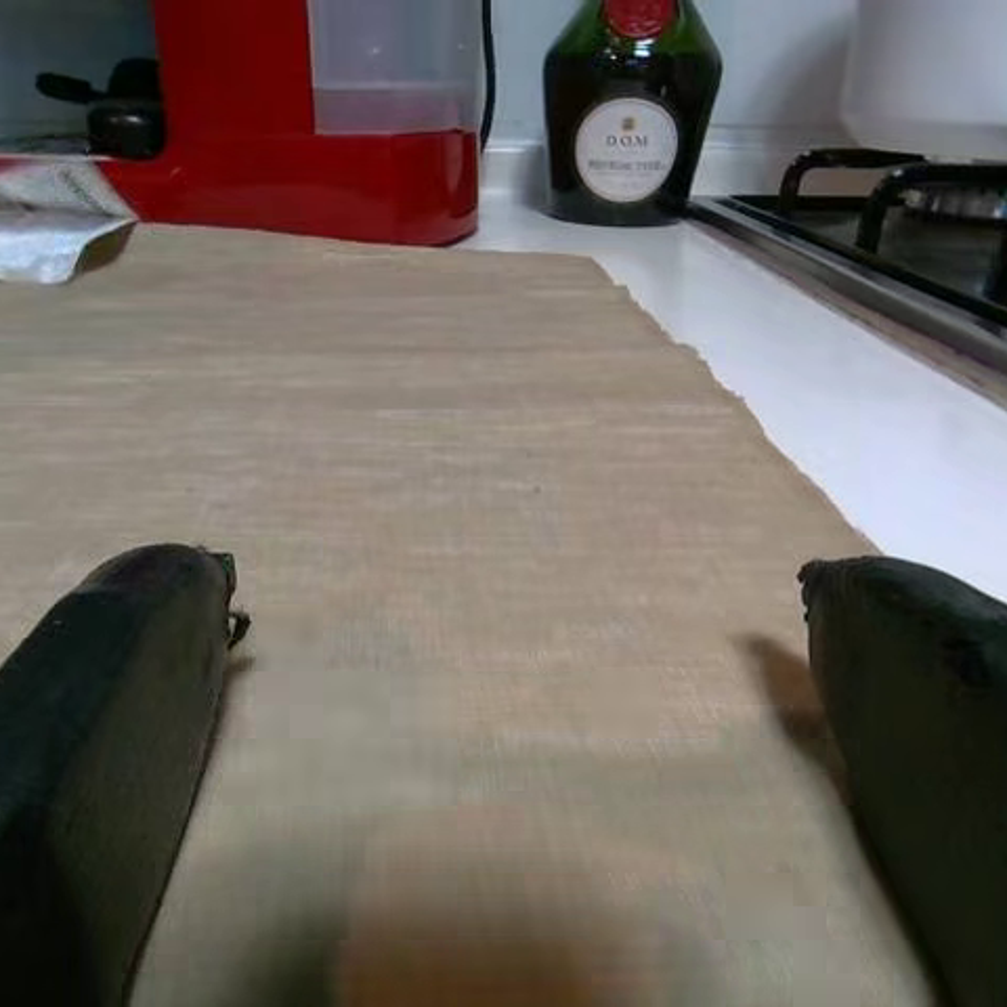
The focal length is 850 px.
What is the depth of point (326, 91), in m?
0.357
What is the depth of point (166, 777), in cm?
7.8
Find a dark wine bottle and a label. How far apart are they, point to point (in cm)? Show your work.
Dark wine bottle: at (636, 63), depth: about 44.4 cm
Label: at (628, 145), depth: about 45.9 cm
Difference in the image plane: about 3.7 cm
Depth difference = 45.9 - 44.4 = 1.5 cm
Total distance = sqrt(difference in the image plane^2 + depth difference^2) = sqrt(3.7^2 + 1.5^2) = 4.0 cm
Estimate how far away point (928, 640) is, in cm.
7.5
